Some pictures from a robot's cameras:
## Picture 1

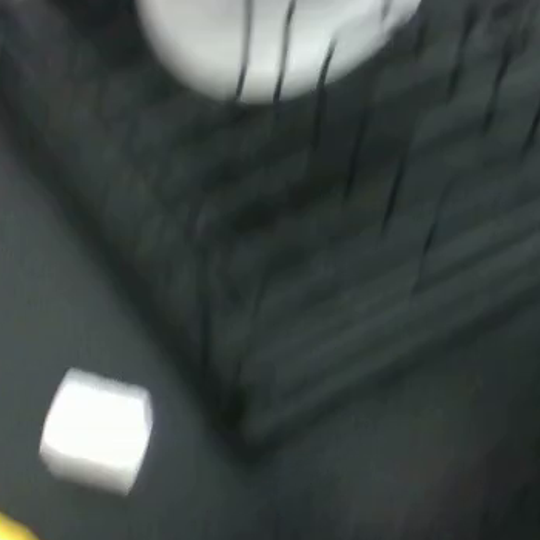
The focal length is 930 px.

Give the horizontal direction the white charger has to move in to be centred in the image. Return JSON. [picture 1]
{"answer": "right"}
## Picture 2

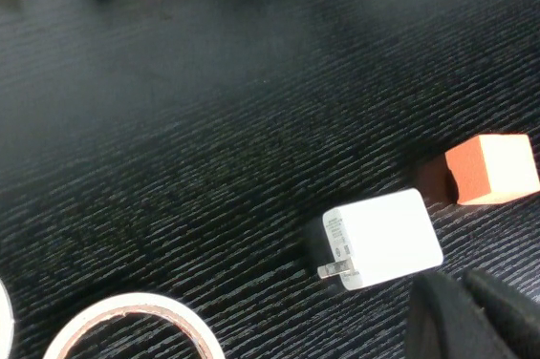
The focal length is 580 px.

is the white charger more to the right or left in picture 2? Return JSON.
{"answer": "right"}
